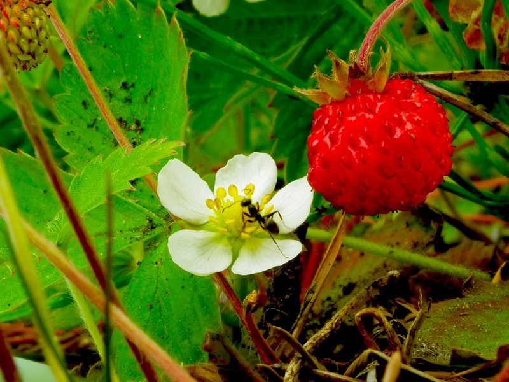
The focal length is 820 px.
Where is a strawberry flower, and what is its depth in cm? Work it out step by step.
Position in the image: (233, 216)
Edges: (162, 204), (306, 217)
Apparent size = √((306 - 162)² + (217 - 204)²) = 145 px
Actual size ≈ 1.3 cm
Distance from the camera = focal length × actual size / apparent size = 820 × 1.3 / 145 = 7.4 cm
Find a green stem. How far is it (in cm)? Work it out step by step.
Position in the image: (401, 256)
Edges: (307, 230), (490, 279)
Apparent size = √((490 - 307)² + (279 - 230)²) = 189 px
Actual size ≈ 2.0 cm
Distance from the camera = focal length × actual size / apparent size = 820 × 2.0 / 189 = 8.7 cm
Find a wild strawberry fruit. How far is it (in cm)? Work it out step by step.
Position in the image: (376, 142)
Edges: (318, 72), (422, 200)
Apparent size = √((422 - 318)² + (200 - 72)²) = 165 px
Actual size ≈ 1.5 cm
Distance from the camera = focal length × actual size / apparent size = 820 × 1.5 / 165 = 7.5 cm
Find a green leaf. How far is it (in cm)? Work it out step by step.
Position in the image: (167, 312)
Edges: (140, 379), (180, 268)
Apparent size = √((180 - 140)² + (379 - 268)²) = 118 px
Actual size ≈ 1.1 cm
Distance from the camera = focal length × actual size / apparent size = 820 × 1.1 / 118 = 7.6 cm
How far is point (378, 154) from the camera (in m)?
0.072
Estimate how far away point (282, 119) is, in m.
0.109
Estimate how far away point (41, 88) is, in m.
0.113
